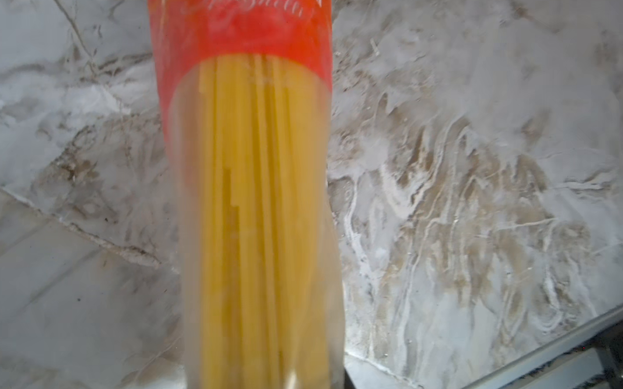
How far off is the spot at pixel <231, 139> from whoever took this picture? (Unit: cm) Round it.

The spot at pixel <231, 139> lies at roughly 7 cm from the camera.

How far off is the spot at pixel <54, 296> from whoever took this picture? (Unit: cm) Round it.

The spot at pixel <54, 296> lies at roughly 18 cm from the camera.

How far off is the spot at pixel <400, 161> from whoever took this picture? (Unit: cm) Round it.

The spot at pixel <400, 161> lies at roughly 30 cm from the camera.

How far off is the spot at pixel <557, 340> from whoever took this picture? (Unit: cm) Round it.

The spot at pixel <557, 340> lies at roughly 32 cm from the camera.

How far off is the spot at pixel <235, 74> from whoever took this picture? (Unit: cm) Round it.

The spot at pixel <235, 74> lies at roughly 7 cm from the camera.

